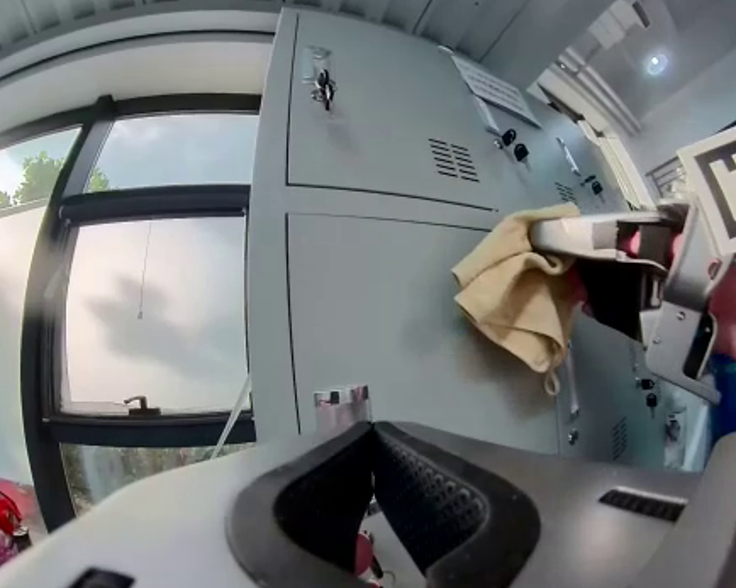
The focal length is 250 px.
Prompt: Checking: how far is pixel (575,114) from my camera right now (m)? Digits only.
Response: 3.446

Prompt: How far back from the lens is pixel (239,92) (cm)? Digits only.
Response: 105.5

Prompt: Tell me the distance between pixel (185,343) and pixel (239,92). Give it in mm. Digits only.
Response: 1265

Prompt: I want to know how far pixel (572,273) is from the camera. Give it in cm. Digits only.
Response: 18.5

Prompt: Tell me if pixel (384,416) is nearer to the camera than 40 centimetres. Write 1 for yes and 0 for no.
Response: 1

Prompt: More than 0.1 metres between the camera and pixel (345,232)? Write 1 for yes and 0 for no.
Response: 1

